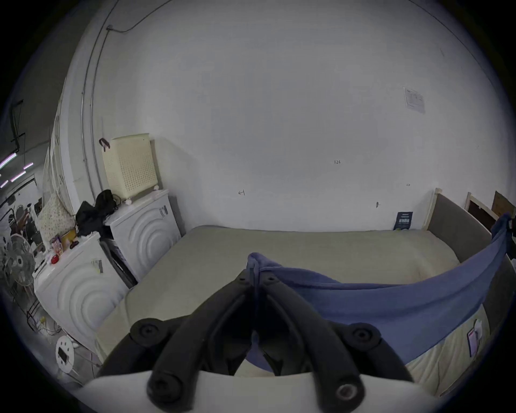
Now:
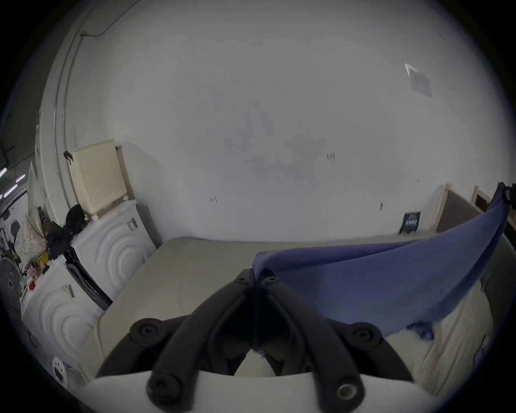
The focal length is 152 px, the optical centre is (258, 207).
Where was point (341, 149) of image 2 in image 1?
[345, 158]
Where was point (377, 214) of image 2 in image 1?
[374, 212]
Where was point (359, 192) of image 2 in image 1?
[359, 192]
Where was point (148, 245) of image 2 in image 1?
[174, 232]
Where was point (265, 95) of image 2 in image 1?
[290, 112]
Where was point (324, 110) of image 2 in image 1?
[334, 128]
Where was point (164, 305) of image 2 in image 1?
[198, 276]
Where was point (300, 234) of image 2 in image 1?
[310, 225]
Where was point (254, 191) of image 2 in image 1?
[276, 187]
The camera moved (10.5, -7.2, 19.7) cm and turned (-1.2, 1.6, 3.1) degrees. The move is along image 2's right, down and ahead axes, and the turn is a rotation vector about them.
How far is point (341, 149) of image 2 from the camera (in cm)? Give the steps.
Match in image 1: (345, 158)
Lens distortion: too large to triangulate
Depth ≈ 61.4 cm
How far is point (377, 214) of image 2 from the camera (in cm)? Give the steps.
Match in image 1: (374, 212)
Lens distortion: too large to triangulate
Depth ≈ 70.6 cm
